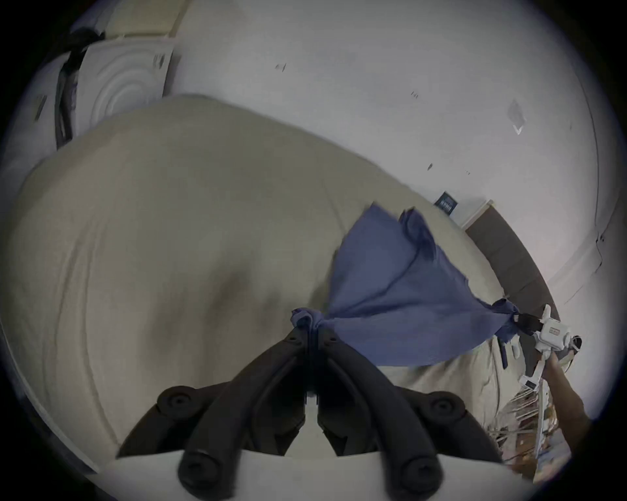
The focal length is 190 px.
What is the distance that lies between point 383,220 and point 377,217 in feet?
0.060

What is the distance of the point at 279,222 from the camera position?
260 mm

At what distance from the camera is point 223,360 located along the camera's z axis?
0.430 feet

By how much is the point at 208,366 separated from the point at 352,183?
0.518 m

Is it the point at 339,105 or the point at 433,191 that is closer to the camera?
the point at 339,105

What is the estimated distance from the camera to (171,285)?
14.6 centimetres

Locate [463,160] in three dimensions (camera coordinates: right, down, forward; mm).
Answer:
(936, -567, 815)

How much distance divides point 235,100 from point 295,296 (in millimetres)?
1050

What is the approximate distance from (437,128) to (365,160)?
48.5cm

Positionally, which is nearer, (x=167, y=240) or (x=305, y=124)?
(x=167, y=240)

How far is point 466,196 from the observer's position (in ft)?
3.229

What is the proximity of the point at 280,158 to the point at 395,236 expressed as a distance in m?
0.323

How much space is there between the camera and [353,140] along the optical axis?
854 mm

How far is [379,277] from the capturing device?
27.7 cm

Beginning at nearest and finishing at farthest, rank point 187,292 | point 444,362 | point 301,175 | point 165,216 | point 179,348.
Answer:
point 179,348 < point 187,292 < point 165,216 < point 444,362 < point 301,175

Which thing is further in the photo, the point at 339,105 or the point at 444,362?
the point at 339,105

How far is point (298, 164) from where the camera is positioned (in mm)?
422

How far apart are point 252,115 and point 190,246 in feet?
2.418

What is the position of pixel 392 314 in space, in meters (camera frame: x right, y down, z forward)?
(0.111, 0.090, 0.239)

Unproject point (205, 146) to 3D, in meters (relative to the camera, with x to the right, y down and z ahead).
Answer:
(-0.228, -0.220, 0.306)

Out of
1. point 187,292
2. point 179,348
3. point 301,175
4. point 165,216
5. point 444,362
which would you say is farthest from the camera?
point 301,175

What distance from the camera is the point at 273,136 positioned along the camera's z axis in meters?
0.504

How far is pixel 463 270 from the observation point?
53.7cm
